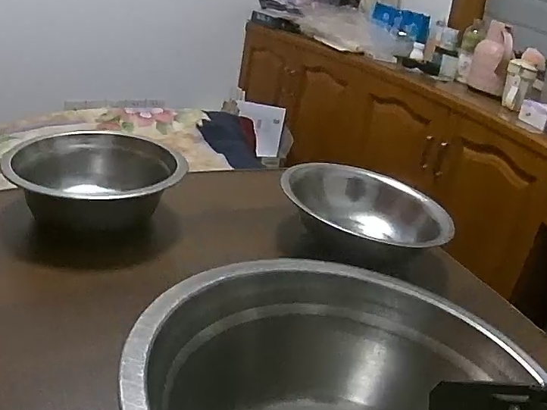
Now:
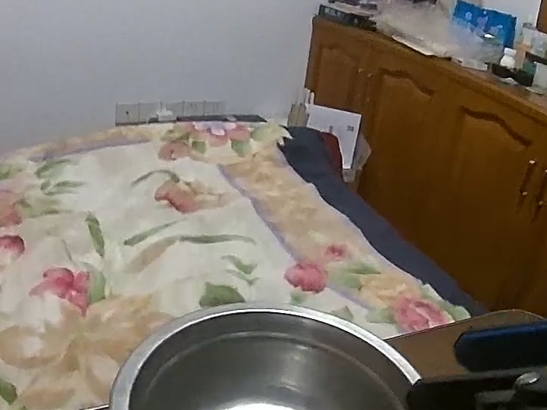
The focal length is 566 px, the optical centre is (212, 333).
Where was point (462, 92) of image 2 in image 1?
[371, 81]
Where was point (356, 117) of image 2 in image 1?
[282, 111]
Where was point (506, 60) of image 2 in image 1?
[415, 53]
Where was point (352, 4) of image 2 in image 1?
[280, 10]
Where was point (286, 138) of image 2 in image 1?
[205, 120]
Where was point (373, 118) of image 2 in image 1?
[296, 111]
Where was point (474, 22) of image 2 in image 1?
[391, 21]
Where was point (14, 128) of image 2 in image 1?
out of view
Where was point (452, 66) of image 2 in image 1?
[364, 59]
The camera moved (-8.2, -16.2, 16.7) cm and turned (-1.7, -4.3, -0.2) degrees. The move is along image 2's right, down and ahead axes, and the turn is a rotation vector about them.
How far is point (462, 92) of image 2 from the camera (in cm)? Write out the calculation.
In image 1: (371, 81)
Lens distortion: too large to triangulate
Estimated depth ≈ 137.8 cm
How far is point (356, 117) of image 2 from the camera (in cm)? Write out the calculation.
In image 1: (282, 111)
Lens distortion: too large to triangulate
Estimated depth ≈ 184.3 cm
